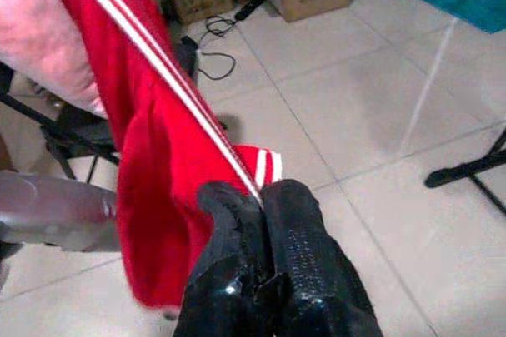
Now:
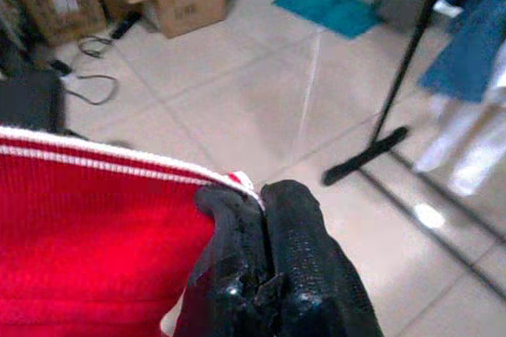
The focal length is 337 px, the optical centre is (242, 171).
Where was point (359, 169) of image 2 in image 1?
[472, 176]
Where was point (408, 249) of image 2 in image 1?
out of view
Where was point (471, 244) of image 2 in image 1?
out of view
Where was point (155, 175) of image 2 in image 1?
moved
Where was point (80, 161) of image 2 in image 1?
moved
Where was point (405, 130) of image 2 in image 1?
out of view
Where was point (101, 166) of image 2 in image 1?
moved
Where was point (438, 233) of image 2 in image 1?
out of view
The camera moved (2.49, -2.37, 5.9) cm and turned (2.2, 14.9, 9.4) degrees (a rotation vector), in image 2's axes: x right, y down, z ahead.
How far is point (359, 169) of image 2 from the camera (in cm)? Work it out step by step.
In image 1: (472, 176)
Lens distortion: small
With the camera's turn undone = (472, 176) rotated by (-2.2, -14.9, -9.4) degrees = (360, 161)
Disparity in y = 161 - 169 = -8 px, too small to triangulate
Estimated depth: about 100.3 cm
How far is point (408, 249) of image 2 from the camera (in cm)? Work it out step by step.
In image 1: out of view, so can't triangulate
Estimated depth: about 89.0 cm
